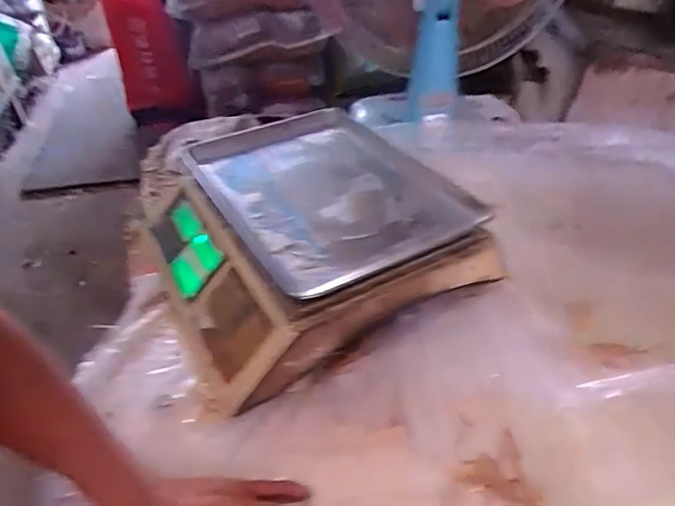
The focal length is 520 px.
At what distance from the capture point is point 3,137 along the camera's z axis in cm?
184.0

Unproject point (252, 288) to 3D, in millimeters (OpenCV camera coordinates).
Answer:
(-84, 35, 512)

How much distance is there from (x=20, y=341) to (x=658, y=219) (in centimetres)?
77.0

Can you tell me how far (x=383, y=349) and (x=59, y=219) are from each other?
1.298 m

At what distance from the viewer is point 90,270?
1.334m

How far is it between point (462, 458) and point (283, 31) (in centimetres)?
140.5

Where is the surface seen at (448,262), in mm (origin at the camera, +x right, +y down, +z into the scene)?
(110, 10, 520)

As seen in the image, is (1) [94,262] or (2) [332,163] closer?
(2) [332,163]

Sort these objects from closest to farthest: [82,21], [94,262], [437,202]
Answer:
[437,202] → [94,262] → [82,21]

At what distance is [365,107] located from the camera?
3.319 feet

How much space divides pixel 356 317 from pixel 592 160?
19.86 inches

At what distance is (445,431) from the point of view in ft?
1.510

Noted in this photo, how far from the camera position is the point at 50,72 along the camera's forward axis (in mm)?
2197

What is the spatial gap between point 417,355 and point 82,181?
147.2 centimetres

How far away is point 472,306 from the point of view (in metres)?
0.535

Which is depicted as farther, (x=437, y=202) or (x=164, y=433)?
(x=437, y=202)

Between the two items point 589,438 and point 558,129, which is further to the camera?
point 558,129

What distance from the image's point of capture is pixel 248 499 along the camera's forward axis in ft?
1.362

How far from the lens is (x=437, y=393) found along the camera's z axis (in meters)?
0.482

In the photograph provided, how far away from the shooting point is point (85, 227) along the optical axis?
144.3 centimetres

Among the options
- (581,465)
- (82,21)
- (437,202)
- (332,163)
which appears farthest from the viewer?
(82,21)

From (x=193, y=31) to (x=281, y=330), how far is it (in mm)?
1429

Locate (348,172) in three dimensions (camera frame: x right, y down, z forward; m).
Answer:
(0.013, -0.098, 0.636)
